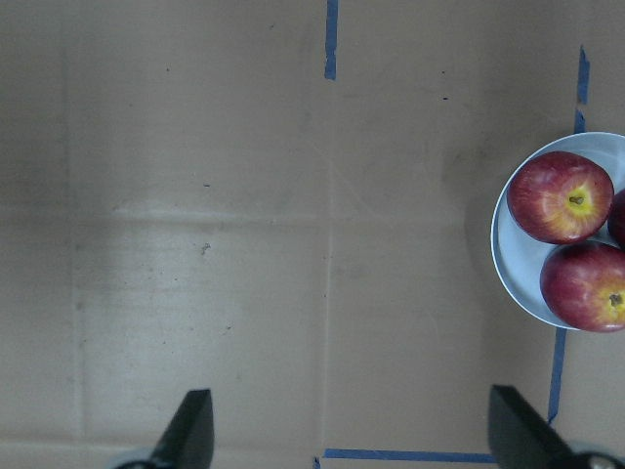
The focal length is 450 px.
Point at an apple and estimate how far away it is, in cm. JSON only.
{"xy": [561, 192], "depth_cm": 35.8}
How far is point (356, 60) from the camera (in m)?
0.416
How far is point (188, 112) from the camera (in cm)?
42.3
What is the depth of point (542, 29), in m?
0.412
